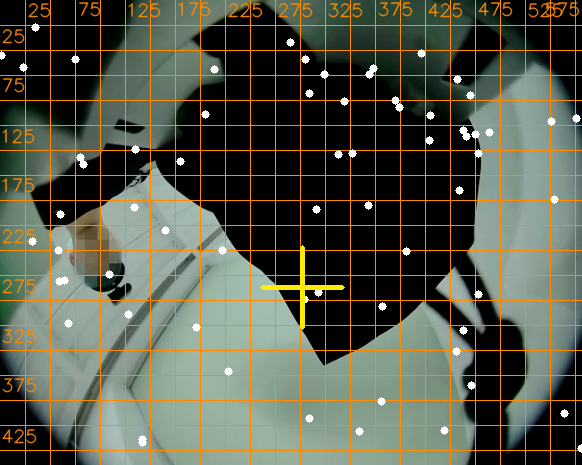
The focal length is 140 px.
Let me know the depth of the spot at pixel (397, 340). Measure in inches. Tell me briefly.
9.4 inches, roughly.
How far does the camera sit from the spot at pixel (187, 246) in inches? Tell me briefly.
60.9 inches or so.
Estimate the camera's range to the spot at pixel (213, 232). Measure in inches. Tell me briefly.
I'd say 82.8 inches.
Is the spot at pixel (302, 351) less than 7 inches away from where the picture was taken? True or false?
False
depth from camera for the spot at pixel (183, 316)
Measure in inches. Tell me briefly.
Around 34.9 inches.
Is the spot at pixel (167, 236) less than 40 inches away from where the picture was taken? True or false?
False
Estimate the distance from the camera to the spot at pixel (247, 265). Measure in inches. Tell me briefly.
The depth is 43.3 inches.
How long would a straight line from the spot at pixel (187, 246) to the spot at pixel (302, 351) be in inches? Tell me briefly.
About 72.2 inches apart.
